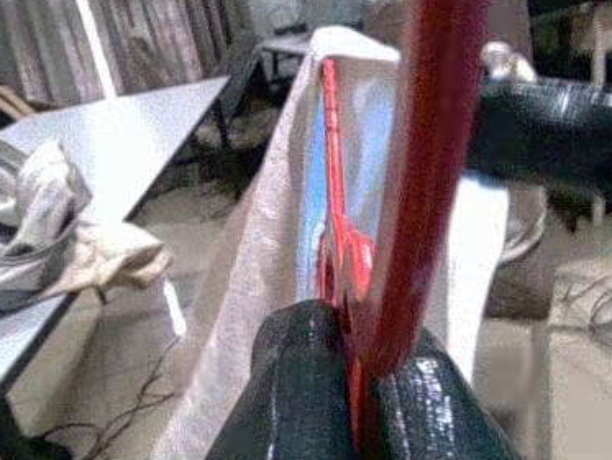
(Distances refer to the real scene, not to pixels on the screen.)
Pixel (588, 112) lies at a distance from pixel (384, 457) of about 0.158 m.
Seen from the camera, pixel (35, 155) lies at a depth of 0.757 m.
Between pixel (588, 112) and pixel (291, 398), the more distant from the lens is pixel (588, 112).
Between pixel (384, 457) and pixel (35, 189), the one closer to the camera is pixel (384, 457).
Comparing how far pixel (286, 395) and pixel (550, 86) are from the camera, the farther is pixel (550, 86).
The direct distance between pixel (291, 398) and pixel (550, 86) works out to 0.167 m.
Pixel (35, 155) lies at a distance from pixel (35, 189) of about 0.054 m.
